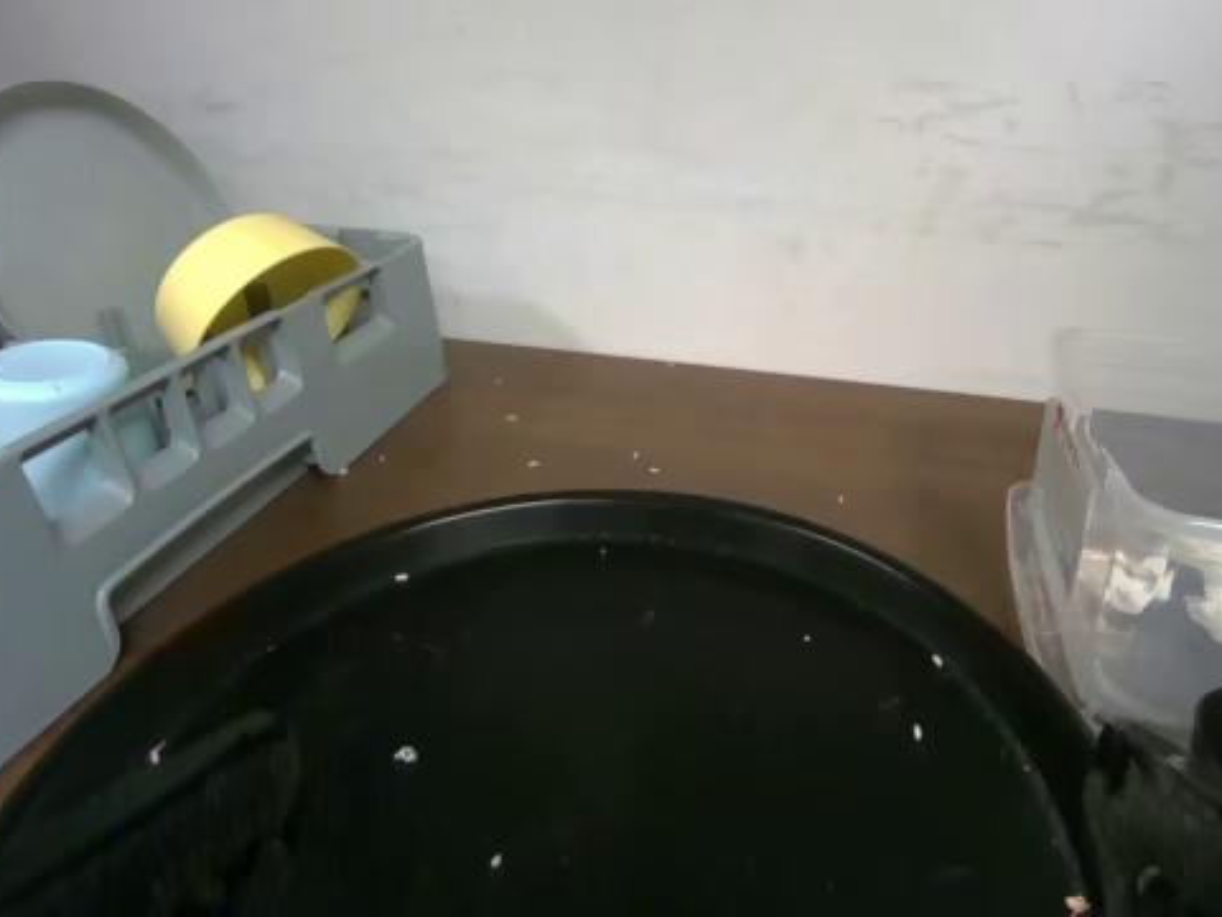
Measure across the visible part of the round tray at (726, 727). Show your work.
True span: about 35.9 cm
Edge pixels: (98, 704), (1065, 704)
Span in pixels = 1065 - 98 = 967 px
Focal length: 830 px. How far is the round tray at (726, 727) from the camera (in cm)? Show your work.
Depth = focal length * true span / span in pixels = 830 * 35.9 / 967 = 30.8 cm
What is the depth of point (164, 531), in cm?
36.5
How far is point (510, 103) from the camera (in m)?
0.59
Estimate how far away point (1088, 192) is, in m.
0.53
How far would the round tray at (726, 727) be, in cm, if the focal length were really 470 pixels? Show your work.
Depth = focal length * true span / span in pixels = 470 * 35.9 / 967 = 17.4 cm
